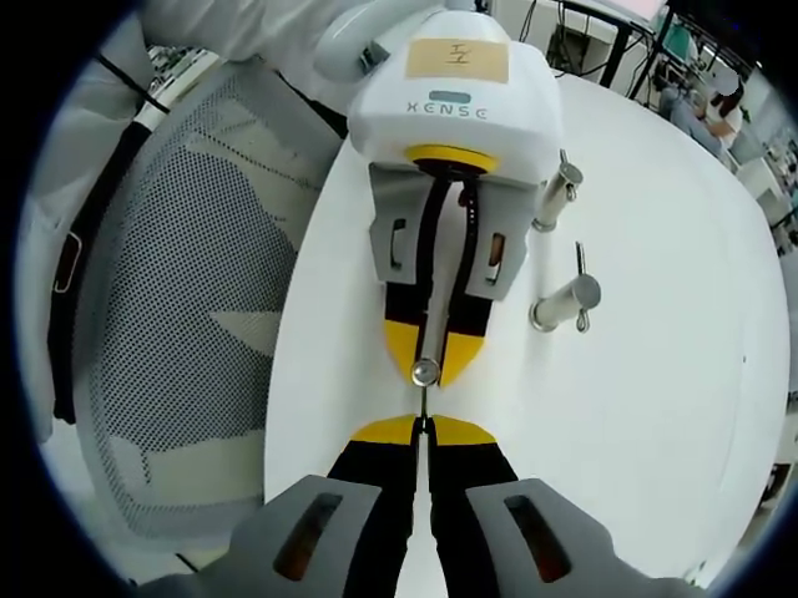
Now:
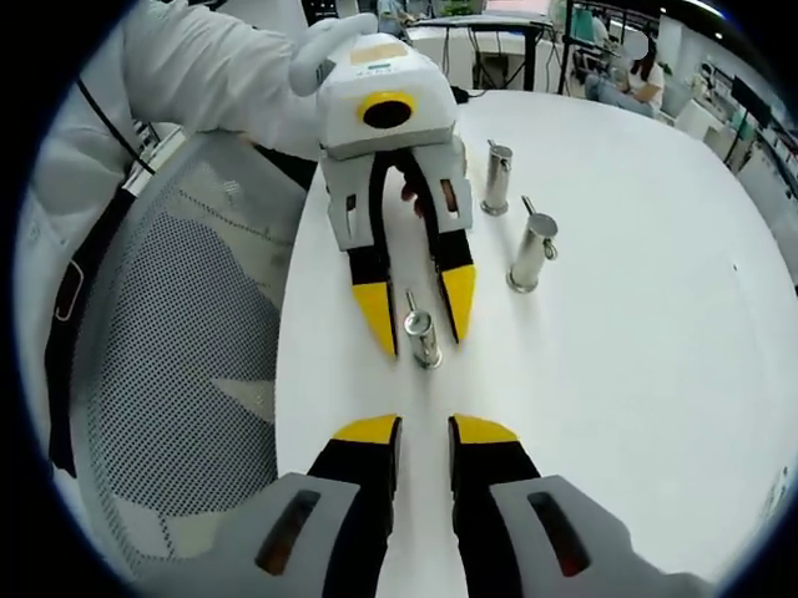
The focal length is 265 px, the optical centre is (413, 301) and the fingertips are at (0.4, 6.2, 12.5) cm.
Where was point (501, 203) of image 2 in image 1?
[551, 221]
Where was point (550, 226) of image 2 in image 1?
[594, 293]
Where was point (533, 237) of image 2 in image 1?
[571, 296]
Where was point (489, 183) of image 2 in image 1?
[546, 197]
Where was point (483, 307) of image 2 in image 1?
[497, 338]
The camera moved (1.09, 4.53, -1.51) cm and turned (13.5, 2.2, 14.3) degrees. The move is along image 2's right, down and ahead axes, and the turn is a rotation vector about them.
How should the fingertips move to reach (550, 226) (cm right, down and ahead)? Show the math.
In image 1: (594, 293)
Lens distortion: large, but it has little effect on this depth
Without the rotation = (594, 293) rotated by (-13.5, -2.2, -14.3) degrees = (580, 312)
Shift in y = 312 - 226 = 86 px
Pixels from centre = 312 - 301 = 11 px
Depth = (focal length * move down - pixels from centre * move ahead) / shift = (265 * 4.53 - 11 * (-1.51)) / 86 = (1200.45 - (-16.61)) / 86 = 1217.06 / 86 = 14.2 cm
Right of the camera ~ 8.4 cm
Down from the camera ~ -4.6 cm
From the fingertips = (right, down, depth) - fingertips = (8.4, -4.6, 14.2) - (0.4, 6.2, 12.5) = (8.0, -10.8, 1.7) cm
Between the fingers? no
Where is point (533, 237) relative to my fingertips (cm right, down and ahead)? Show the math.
In image 1: (571, 296)
Lens distortion: large, but it has little effect on this depth
Without the rotation = (571, 296) rotated by (-13.5, -2.2, -14.3) degrees = (560, 320)
Shift in y = 320 - 237 = 83 px
Pixels from centre = 320 - 301 = 19 px
Depth = (focal length * move down - pixels from centre * move ahead) / shift = (265 * 4.53 - 19 * (-1.51)) / 83 = (1200.45 - (-28.69)) / 83 = 1229.14 / 83 = 14.8 cm
Right of the camera ~ 7.3 cm
Down from the camera ~ -4.0 cm
From the fingertips = (right, down, depth) - fingertips = (7.3, -4.0, 14.8) - (0.4, 6.2, 12.5) = (6.9, -10.2, 2.3) cm
Between the fingers? no
